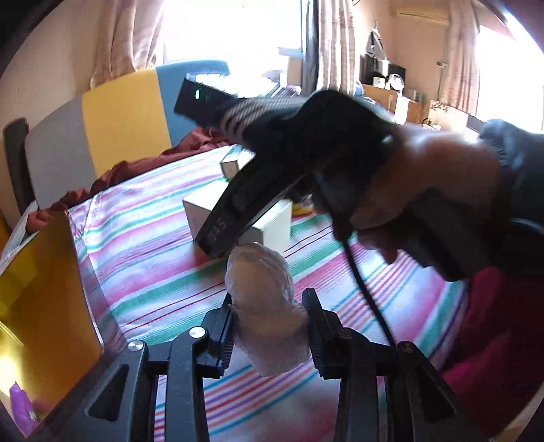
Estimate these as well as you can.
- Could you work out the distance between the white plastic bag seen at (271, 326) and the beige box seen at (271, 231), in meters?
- ~0.088m
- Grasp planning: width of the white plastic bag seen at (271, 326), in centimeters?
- ~3.2cm
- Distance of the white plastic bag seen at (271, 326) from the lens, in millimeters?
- ~89mm
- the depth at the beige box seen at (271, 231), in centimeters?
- ~16.4cm
